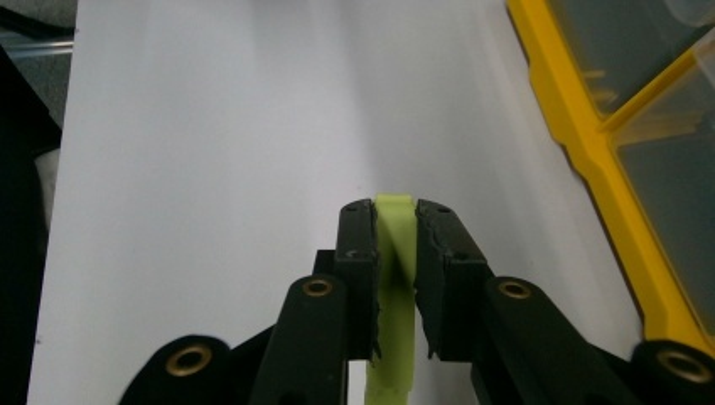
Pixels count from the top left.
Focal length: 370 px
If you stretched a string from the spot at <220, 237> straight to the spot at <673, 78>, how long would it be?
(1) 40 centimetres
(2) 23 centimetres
2

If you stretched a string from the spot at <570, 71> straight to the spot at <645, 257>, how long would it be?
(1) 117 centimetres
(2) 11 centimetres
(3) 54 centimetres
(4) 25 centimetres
2

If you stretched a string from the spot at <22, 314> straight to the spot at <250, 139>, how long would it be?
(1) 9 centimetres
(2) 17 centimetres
2

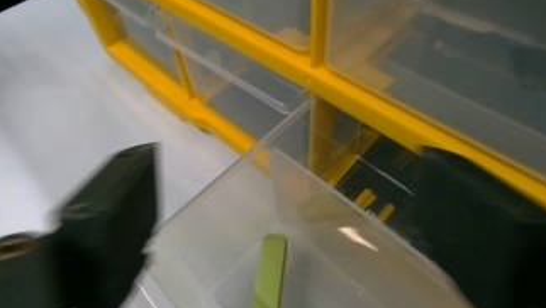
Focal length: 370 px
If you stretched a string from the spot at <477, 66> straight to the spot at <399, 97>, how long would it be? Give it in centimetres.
3 centimetres

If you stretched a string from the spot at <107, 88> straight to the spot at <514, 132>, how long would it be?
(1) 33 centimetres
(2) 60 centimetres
1

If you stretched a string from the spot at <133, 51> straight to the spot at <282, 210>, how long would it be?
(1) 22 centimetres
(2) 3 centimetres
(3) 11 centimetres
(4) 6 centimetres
1

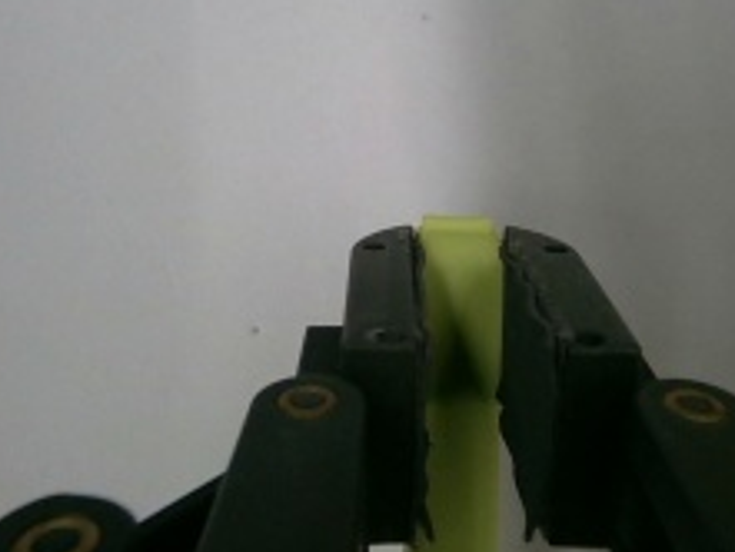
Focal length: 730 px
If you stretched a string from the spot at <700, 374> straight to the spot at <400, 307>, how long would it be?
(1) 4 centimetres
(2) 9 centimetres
2

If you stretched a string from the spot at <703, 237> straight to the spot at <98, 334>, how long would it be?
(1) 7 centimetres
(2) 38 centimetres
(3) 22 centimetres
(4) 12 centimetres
4

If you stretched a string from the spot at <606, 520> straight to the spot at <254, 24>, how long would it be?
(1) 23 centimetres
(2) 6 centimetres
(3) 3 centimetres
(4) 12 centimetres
4

